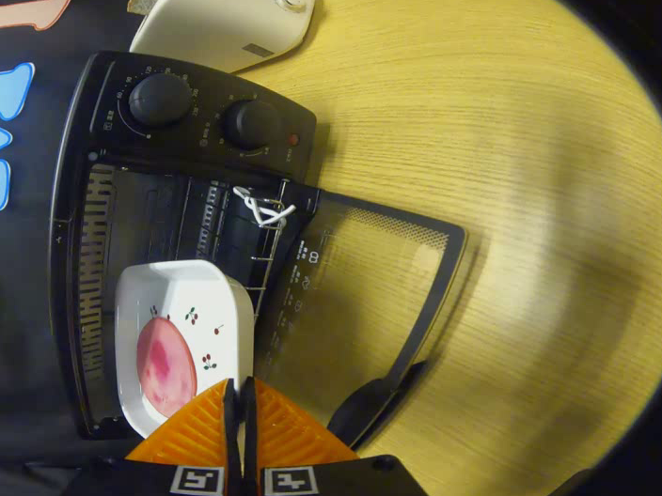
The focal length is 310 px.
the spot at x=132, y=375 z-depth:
18 centimetres
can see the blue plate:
Nope
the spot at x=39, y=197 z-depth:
38 centimetres
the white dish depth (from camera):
17 centimetres
